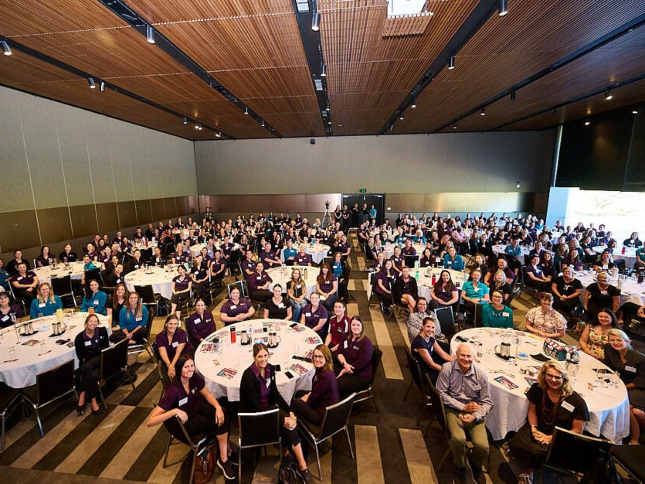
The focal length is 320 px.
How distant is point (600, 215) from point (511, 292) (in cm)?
1506

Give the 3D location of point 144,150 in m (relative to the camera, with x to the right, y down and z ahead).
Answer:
(-9.07, -4.66, 15.57)

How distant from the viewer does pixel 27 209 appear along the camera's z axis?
9.63m

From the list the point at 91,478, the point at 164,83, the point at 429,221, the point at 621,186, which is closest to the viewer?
the point at 91,478

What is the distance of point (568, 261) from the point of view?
9408mm

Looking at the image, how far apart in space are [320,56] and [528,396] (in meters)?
7.16

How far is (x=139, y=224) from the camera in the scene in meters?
15.1

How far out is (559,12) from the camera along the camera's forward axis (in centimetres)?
556

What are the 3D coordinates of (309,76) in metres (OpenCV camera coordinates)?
(-0.39, -4.39, 8.49)

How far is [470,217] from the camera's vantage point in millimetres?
19719

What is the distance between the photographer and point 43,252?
9.43m

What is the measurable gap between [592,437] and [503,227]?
45.7ft

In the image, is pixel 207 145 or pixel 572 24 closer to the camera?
pixel 572 24

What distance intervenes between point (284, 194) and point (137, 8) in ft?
53.3

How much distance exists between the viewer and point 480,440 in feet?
12.1

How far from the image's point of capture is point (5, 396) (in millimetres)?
4013

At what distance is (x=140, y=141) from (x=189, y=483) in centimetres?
1591

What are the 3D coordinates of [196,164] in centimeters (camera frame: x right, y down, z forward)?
(-861, -527, 2105)

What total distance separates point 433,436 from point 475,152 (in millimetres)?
18943

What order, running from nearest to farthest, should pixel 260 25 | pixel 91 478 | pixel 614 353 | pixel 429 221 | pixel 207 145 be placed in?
pixel 91 478, pixel 614 353, pixel 260 25, pixel 429 221, pixel 207 145

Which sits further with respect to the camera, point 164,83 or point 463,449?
point 164,83

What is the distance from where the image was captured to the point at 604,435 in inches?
143

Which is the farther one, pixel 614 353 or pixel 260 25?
pixel 260 25
